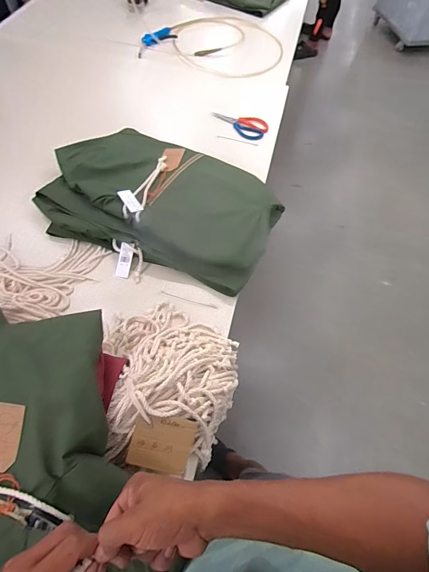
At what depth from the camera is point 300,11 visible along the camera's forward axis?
1.495 metres

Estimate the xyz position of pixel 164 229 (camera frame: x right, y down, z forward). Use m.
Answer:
(-0.117, -0.132, 0.782)

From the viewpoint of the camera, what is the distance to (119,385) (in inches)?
22.37

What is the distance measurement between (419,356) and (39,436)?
1524mm

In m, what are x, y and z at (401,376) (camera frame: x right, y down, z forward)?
(0.819, 0.399, 1.459)

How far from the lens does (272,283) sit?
5.511 ft

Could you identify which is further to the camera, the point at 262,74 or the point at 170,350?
the point at 262,74

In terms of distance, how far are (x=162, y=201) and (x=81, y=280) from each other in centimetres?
27.0

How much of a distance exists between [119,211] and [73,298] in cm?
23.2

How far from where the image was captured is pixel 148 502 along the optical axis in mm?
306

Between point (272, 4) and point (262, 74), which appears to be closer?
point (262, 74)

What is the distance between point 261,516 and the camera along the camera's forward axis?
0.973ft

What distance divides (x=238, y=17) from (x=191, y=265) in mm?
1311

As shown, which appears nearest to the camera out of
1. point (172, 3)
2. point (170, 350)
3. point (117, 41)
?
point (170, 350)

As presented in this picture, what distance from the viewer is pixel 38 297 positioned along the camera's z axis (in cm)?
72.5

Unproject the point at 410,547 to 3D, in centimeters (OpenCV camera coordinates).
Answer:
(14.9, 19.9, 25.3)

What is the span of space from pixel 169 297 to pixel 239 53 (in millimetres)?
1111

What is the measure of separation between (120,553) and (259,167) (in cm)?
93.2

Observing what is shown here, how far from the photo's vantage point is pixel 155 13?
1.433 meters

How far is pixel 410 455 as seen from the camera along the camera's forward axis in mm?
1334

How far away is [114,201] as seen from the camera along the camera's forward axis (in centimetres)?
81.8

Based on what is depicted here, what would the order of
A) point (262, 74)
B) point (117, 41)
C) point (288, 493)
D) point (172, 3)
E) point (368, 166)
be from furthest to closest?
point (368, 166) > point (117, 41) > point (172, 3) > point (262, 74) > point (288, 493)

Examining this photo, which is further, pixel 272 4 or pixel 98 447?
pixel 272 4
